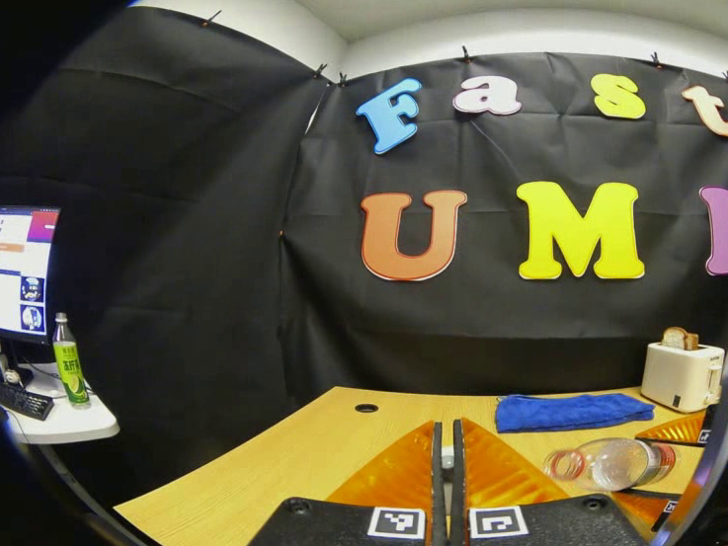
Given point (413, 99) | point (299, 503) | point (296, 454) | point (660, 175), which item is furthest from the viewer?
point (413, 99)

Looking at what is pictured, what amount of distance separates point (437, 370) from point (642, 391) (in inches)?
21.39

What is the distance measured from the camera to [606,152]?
0.640 meters

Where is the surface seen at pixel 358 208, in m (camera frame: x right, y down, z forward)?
(-0.024, -0.219, 0.941)

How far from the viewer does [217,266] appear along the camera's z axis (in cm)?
80.2

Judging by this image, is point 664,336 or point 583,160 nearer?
point 664,336

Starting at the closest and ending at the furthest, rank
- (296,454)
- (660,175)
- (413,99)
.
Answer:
(296,454) → (660,175) → (413,99)

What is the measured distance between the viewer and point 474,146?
82.7 cm

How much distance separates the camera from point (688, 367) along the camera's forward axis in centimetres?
33.6

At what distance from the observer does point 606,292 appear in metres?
0.598

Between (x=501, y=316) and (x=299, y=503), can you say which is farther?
(x=501, y=316)

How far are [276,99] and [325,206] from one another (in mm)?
516

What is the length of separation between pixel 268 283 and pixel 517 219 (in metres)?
0.733

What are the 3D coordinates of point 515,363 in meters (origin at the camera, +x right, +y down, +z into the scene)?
(0.359, 0.253, 0.673)

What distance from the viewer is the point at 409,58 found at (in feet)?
3.432

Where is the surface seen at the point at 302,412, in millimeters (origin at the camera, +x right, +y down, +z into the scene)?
(-153, 339, 632)

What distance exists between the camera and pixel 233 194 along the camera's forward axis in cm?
84.9

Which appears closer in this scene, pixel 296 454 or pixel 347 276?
pixel 296 454

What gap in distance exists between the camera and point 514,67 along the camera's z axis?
0.817 metres

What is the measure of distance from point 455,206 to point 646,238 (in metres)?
0.532

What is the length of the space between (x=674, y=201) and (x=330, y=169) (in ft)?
3.477

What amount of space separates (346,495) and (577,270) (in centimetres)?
77.5

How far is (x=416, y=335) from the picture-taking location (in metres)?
0.786
